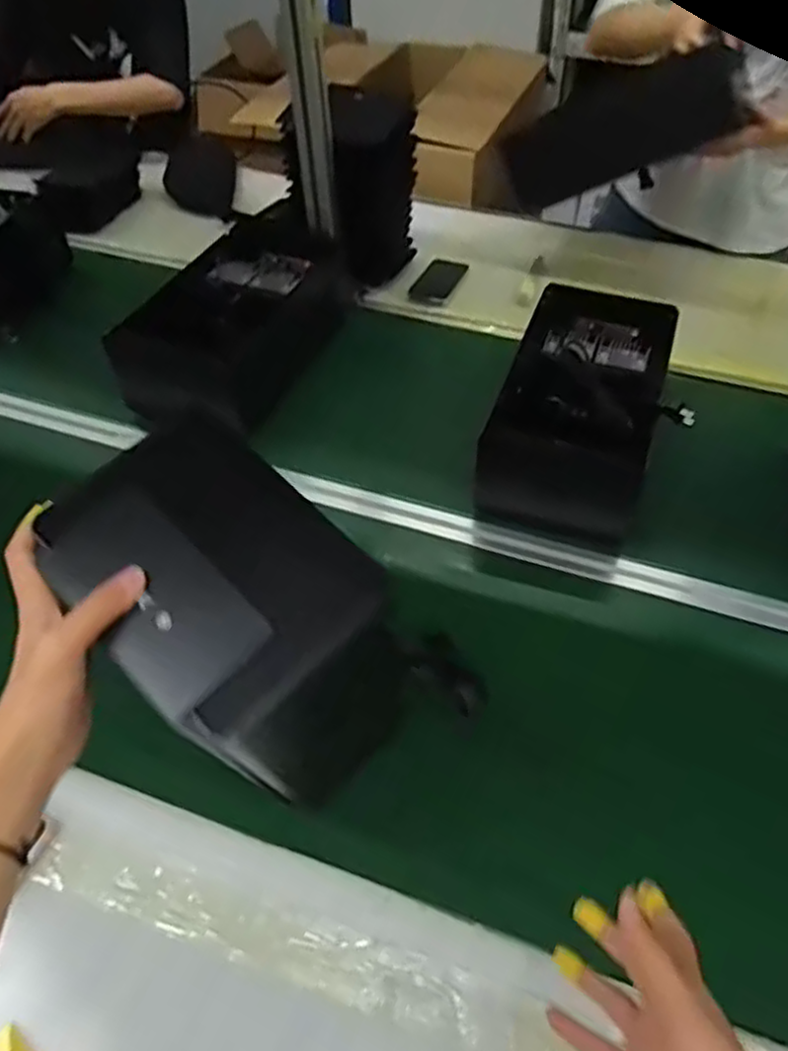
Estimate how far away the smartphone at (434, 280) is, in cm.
128.1
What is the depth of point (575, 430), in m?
0.902
